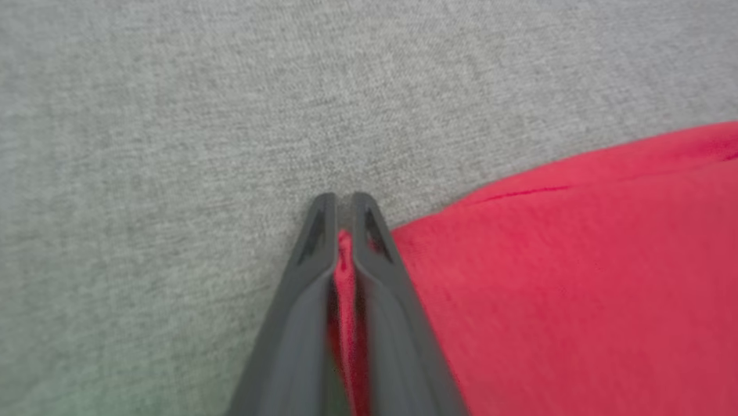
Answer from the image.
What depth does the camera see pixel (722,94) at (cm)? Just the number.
12.8

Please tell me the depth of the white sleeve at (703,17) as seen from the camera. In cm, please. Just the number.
no white sleeve in view

